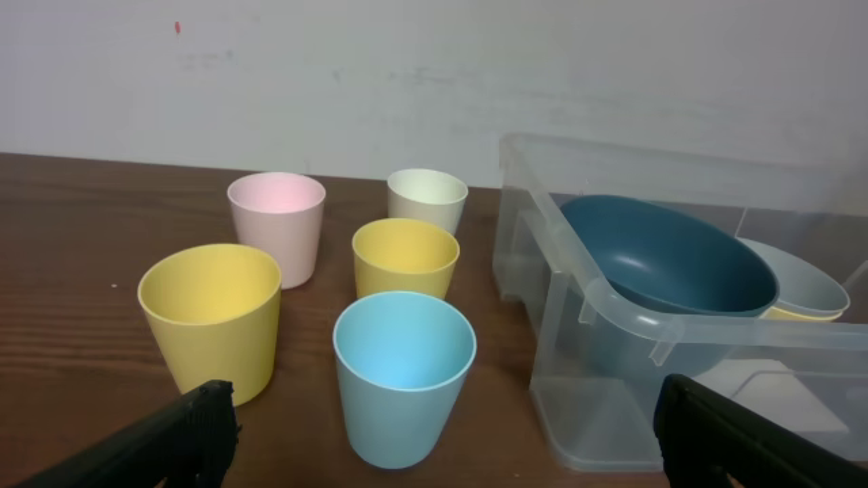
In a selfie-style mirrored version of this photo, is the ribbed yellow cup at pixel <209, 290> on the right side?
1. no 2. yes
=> 2
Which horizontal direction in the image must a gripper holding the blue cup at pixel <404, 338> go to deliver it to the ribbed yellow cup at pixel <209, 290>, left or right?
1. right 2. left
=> 2
